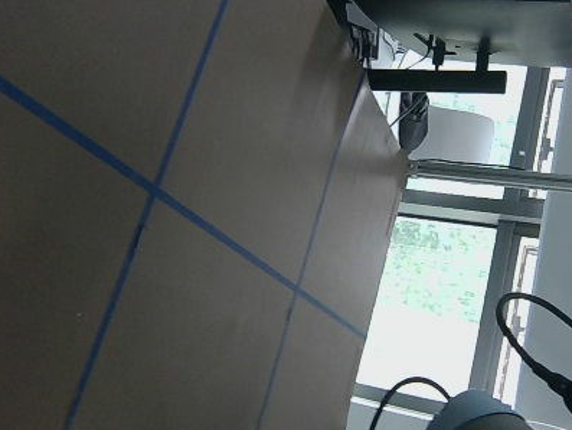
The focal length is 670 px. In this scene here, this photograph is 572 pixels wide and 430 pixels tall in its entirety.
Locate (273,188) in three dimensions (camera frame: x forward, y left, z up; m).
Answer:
(0.914, 0.017, 0.036)

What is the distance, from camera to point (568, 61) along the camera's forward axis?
1.178m

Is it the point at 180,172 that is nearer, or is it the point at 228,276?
the point at 180,172

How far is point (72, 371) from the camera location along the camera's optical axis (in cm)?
62.3

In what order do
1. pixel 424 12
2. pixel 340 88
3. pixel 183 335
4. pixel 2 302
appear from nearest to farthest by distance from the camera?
1. pixel 2 302
2. pixel 183 335
3. pixel 424 12
4. pixel 340 88

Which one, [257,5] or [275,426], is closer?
[257,5]

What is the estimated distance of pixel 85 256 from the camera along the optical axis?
61.7 centimetres

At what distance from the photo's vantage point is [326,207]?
3.559 feet

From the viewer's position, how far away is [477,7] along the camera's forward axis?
0.933m

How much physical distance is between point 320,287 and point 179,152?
18.54 inches

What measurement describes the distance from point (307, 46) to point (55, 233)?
0.499 m

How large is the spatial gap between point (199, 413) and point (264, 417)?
7.44 inches

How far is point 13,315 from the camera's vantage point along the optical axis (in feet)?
1.819

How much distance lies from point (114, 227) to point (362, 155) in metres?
0.641

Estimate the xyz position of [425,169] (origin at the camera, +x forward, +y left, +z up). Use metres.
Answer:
(1.419, -0.301, 0.098)

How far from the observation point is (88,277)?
0.622 m

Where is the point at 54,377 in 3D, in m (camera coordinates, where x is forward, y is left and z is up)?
(0.602, 0.199, -0.140)

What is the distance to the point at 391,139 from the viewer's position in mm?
1328

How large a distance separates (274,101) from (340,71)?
0.220m

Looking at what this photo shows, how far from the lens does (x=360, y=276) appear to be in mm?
1284

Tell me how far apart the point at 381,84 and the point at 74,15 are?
2.429 ft

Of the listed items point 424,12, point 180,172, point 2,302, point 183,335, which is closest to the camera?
point 2,302

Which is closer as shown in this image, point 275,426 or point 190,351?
point 190,351
